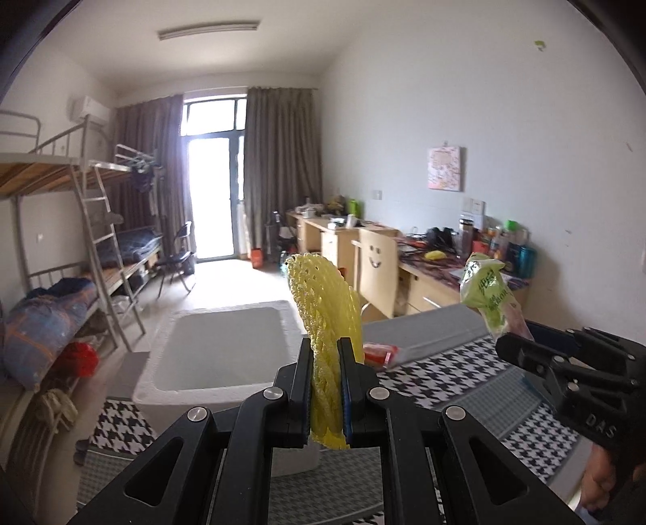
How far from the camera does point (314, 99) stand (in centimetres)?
322.8

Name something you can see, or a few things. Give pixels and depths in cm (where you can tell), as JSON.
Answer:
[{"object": "yellow foam net sleeve", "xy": [324, 314]}, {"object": "white foam box", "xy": [225, 347], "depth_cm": 32.0}]

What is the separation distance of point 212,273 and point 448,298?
3.057m

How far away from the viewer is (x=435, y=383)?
398 mm

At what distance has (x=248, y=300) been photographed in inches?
96.65

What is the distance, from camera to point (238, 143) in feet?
10.706

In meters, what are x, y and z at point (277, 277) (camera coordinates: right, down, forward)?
(-0.595, -0.045, 3.052)

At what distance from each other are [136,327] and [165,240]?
171.4cm

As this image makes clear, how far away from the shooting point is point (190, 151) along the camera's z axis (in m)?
3.020

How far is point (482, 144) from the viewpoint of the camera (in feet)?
3.532

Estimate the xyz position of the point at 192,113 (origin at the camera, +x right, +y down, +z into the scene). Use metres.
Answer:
(-2.057, -2.603, 2.806)

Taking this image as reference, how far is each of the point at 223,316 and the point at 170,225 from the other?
3.567 metres

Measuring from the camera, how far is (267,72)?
9.205 feet

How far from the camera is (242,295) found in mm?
2566

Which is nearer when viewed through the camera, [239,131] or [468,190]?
[468,190]

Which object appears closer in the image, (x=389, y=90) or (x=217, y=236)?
(x=389, y=90)

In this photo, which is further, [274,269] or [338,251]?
[274,269]

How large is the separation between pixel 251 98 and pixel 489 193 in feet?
11.637
